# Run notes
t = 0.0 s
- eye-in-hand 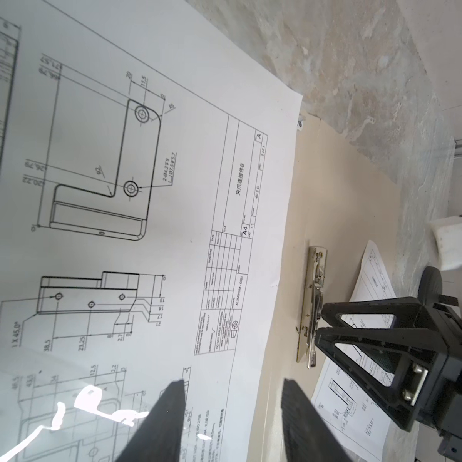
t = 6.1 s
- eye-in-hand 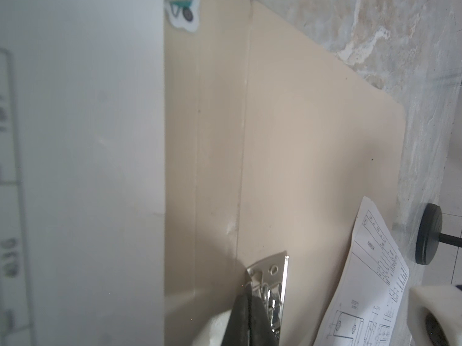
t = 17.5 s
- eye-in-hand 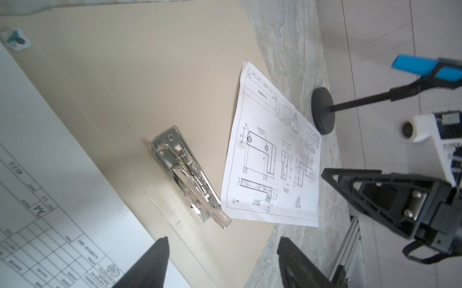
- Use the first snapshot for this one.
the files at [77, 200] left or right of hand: Left.
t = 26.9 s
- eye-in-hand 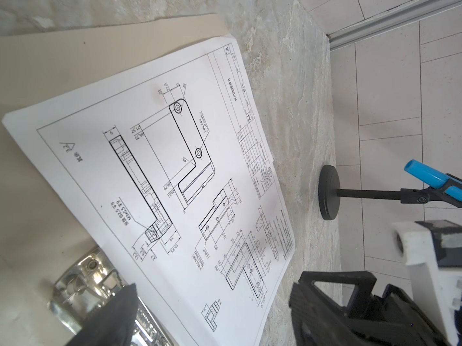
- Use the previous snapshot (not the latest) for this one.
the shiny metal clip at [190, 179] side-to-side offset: 3.3 centimetres to the left.
